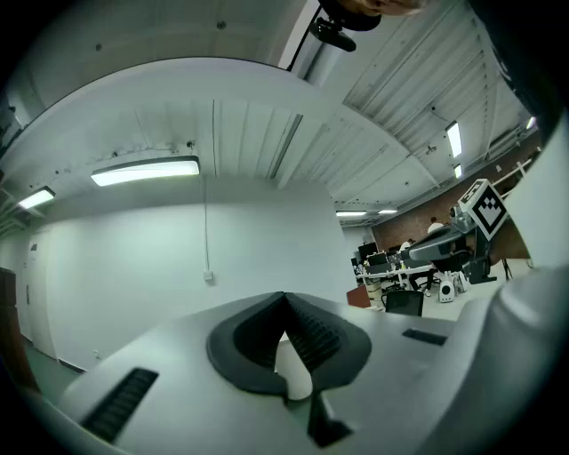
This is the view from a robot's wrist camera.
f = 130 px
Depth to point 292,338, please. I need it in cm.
9 centimetres
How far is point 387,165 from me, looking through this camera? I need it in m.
2.12 metres
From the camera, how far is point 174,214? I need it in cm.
134 centimetres
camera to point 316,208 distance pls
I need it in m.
2.12 metres
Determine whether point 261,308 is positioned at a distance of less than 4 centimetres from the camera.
no
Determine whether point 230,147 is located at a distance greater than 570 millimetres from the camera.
yes
